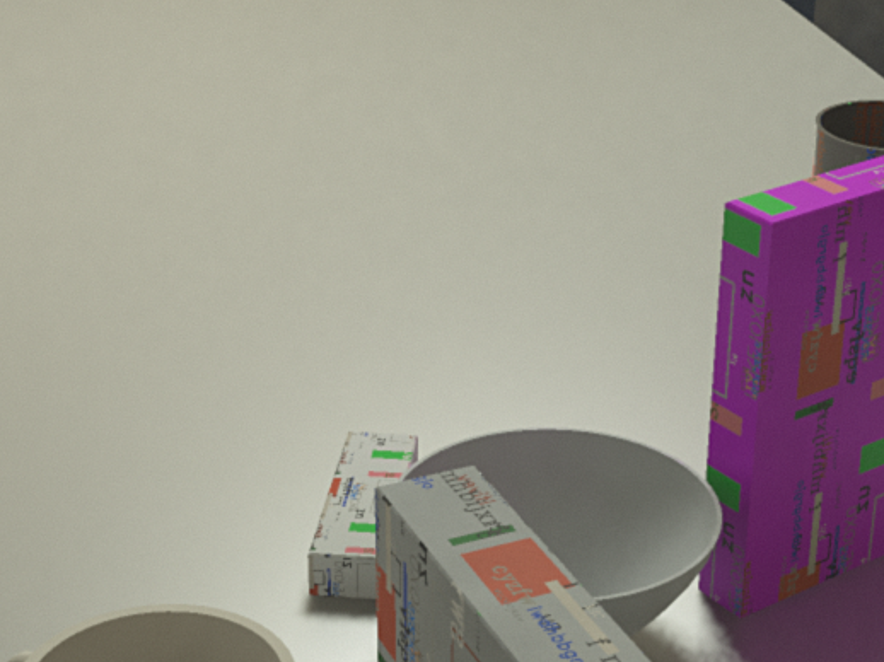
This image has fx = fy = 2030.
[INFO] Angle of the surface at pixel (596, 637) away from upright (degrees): 90
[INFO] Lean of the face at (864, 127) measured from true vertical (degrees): 1
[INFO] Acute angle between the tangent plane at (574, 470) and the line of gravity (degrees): 28
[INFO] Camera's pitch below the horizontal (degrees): 26
